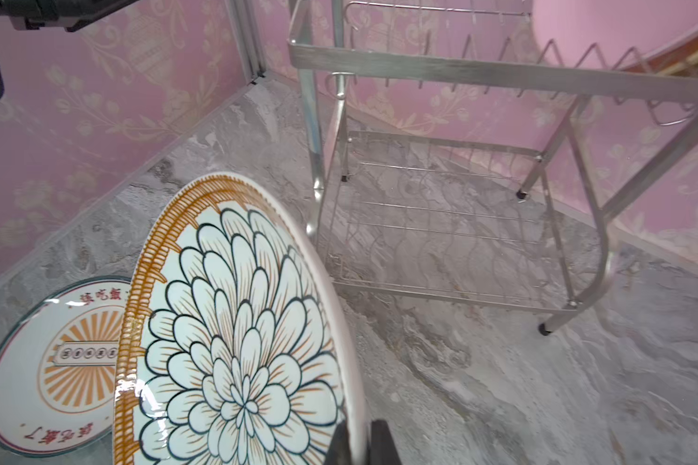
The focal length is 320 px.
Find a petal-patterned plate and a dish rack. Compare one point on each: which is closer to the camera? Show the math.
Petal-patterned plate: at (239, 386), depth ≈ 16.5 cm
Dish rack: at (426, 228), depth ≈ 51.5 cm
Compare the depths: 16.5 < 51.5
Closer: petal-patterned plate
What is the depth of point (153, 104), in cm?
59.1
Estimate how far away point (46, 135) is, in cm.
47.7
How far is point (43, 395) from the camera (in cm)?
37.1
